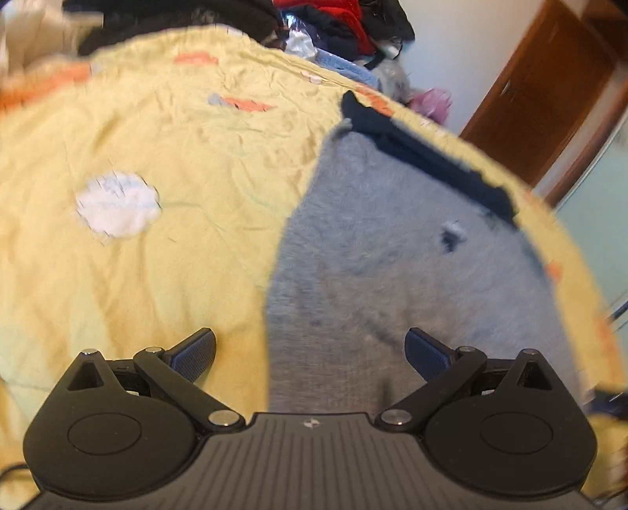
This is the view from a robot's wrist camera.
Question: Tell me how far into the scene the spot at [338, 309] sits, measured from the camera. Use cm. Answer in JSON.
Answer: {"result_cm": 18.8}

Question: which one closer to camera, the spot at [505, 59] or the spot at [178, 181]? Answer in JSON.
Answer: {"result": "spot at [178, 181]"}

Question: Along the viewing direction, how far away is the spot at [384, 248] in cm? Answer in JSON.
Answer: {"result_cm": 24.8}

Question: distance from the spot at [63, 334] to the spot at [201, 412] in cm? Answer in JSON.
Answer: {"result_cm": 10.8}

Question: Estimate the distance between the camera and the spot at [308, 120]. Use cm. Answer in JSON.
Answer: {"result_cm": 36.2}

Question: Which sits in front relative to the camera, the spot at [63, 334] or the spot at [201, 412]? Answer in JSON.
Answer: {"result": "spot at [201, 412]"}

